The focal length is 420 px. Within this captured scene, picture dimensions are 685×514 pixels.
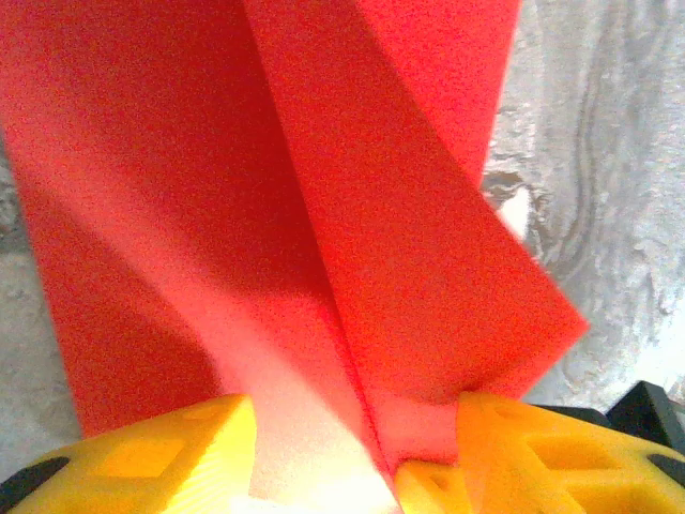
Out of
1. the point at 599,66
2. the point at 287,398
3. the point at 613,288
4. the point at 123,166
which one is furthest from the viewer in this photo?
the point at 613,288

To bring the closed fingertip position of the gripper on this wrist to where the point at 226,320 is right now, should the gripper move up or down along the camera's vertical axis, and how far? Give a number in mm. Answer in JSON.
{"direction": "up", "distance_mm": 22}

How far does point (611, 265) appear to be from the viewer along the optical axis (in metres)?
0.192

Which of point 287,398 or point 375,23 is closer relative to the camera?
point 375,23

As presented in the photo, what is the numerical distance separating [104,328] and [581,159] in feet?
0.482

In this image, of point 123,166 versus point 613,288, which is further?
point 613,288

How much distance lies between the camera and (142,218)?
2.71 inches

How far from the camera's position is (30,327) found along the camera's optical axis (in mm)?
66

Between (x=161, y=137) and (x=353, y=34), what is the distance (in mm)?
40

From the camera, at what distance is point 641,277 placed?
0.222 m

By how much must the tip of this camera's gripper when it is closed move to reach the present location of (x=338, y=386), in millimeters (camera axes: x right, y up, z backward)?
(-4, 1, -19)

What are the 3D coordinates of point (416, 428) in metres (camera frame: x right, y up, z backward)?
(0.021, -0.051, -0.125)

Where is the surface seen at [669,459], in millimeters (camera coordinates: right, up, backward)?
(47, -30, -61)

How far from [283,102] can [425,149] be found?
0.030 meters

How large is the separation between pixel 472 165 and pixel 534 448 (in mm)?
70

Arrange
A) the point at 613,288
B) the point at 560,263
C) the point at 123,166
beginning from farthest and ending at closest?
the point at 613,288 → the point at 560,263 → the point at 123,166

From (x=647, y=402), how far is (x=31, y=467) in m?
0.177

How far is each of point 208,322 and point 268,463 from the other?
0.162 feet

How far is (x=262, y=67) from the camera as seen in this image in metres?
0.071

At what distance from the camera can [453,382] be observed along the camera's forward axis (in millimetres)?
105

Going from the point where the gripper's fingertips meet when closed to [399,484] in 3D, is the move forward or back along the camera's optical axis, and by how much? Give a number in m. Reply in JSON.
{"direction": "forward", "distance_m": 0.047}

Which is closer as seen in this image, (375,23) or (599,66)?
(375,23)

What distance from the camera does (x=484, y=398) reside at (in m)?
0.084

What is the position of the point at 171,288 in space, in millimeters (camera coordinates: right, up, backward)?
(-32, -6, -76)

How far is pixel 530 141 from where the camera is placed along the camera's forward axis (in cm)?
12.2

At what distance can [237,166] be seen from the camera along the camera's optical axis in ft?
0.246

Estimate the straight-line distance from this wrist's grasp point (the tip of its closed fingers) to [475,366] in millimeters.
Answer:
32
